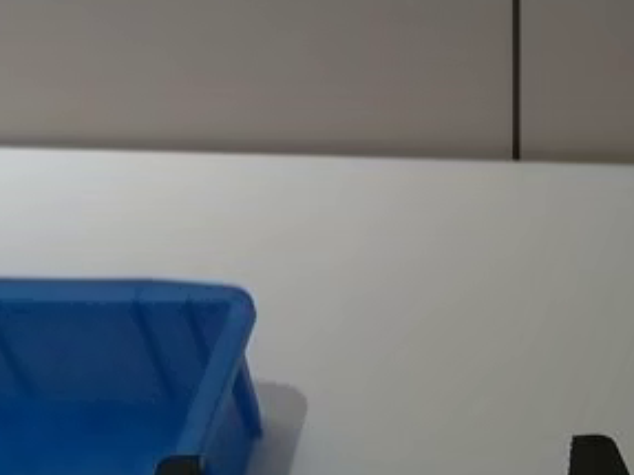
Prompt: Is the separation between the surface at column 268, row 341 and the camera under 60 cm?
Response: yes

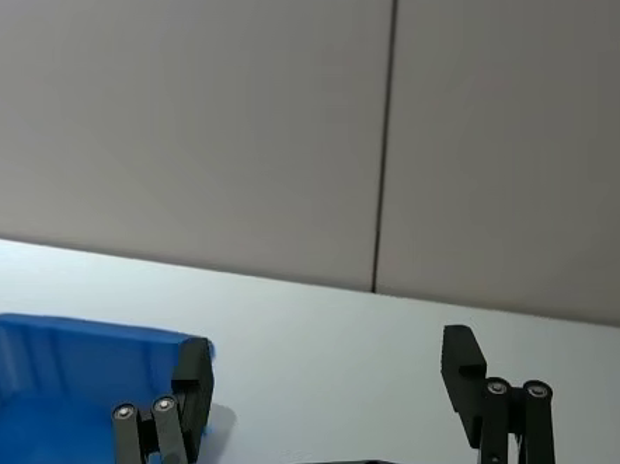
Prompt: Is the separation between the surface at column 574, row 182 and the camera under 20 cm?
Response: no

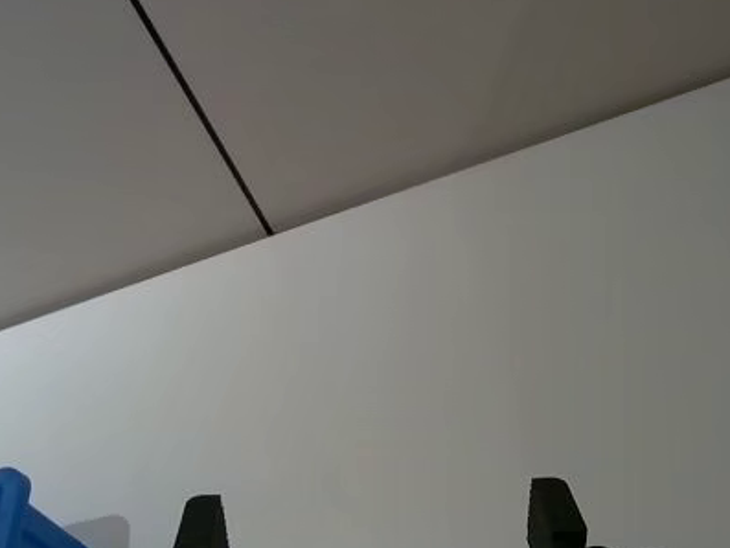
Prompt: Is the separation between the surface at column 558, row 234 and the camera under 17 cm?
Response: no

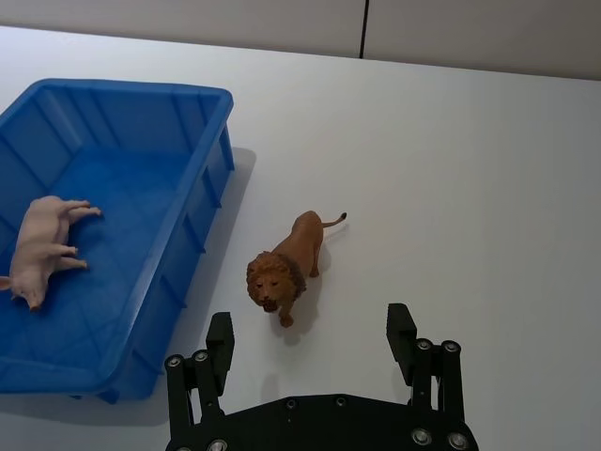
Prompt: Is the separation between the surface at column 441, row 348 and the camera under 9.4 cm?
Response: no

